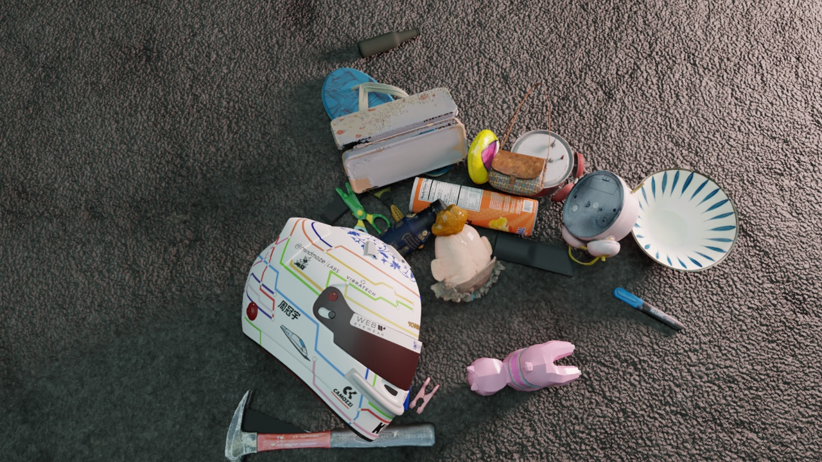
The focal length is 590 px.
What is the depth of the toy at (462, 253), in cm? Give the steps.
Opposite edges: (457, 205), (457, 302)
True size across the line of sight ≈ 15.7 cm
Size in the image = 302 - 205 = 97 px
Depth = focal length · true size / size in the image = 590 · 15.7 / 97 = 95.5 cm
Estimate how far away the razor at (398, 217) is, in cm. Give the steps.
Opposite edges: (383, 188), (413, 250)
True size across the line of sight ≈ 12.1 cm
Size in the image = √((413 - 383)² + (250 - 188)²) = 69 px
Depth = focal length · true size / size in the image = 590 · 12.1 / 69 = 103.5 cm
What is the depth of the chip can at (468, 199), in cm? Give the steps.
Opposite edges: (411, 194), (535, 219)
True size across the line of sight ≈ 21.7 cm
Size in the image = √((535 - 411)² + (219 - 194)²) = 126 px
Depth = focal length · true size / size in the image = 590 · 21.7 / 126 = 101.6 cm
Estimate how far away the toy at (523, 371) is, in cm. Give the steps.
Opposite edges: (466, 376), (573, 350)
True size across the line of sight ≈ 17.0 cm
Size in the image = √((573 - 466)² + (376 - 350)²) = 110 px
Depth = focal length · true size / size in the image = 590 · 17.0 / 110 = 91.2 cm
